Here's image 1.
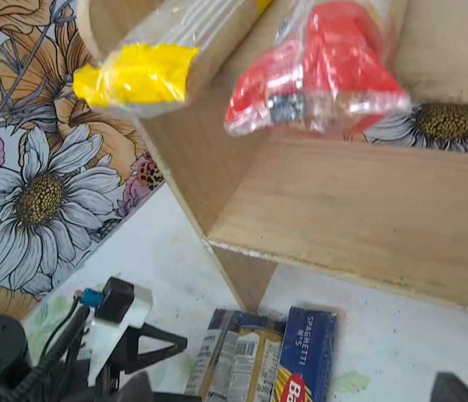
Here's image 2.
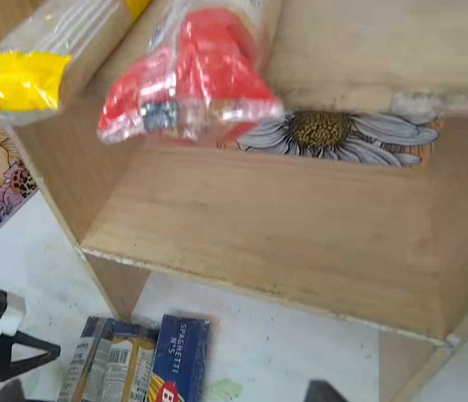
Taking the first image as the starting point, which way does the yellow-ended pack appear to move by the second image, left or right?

Left

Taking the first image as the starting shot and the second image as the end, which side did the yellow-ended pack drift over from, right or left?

Right

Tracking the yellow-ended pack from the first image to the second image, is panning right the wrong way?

Yes

